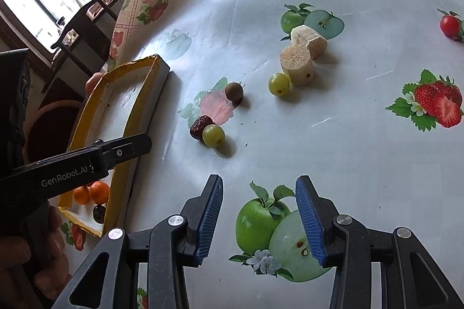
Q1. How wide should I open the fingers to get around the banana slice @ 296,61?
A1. 3.3 centimetres

